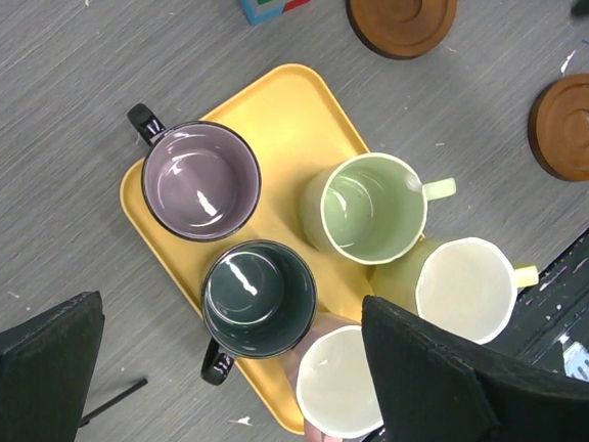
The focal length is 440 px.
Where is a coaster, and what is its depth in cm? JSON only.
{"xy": [580, 125], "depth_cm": 45.5}
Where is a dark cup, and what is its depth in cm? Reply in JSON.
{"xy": [258, 302], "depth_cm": 41.4}
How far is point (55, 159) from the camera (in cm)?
40.0
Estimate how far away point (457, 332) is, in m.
0.341
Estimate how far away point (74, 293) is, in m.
0.406
